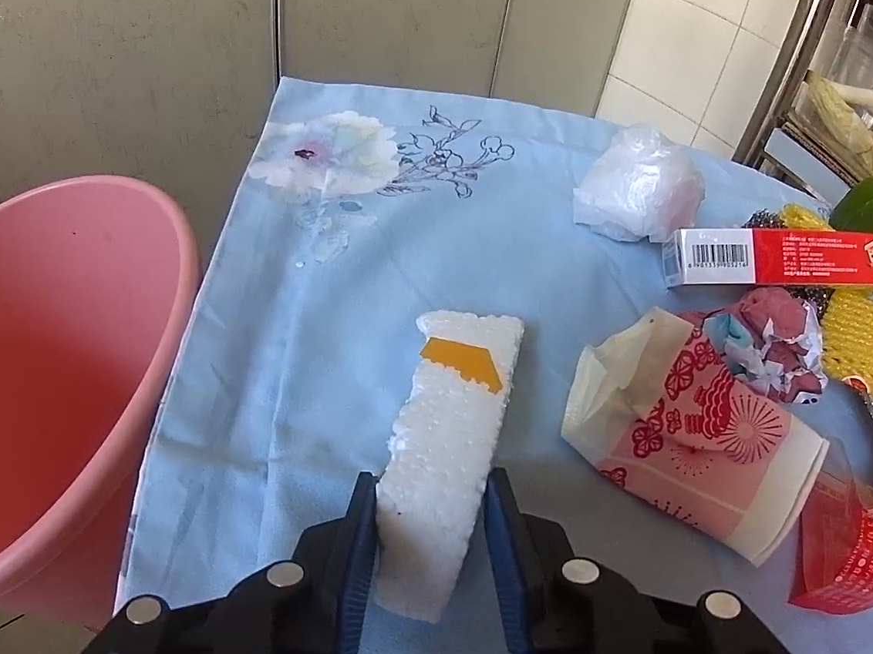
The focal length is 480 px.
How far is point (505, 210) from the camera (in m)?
0.220
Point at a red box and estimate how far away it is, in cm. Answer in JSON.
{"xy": [793, 258], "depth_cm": 15.4}
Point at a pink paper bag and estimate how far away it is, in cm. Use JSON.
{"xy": [685, 437], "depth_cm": 12.9}
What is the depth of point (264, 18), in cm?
42.8
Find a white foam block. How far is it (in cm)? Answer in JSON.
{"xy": [449, 437], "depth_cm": 12.4}
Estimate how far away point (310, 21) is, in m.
0.468
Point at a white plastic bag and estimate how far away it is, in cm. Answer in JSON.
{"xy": [638, 191], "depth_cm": 18.4}
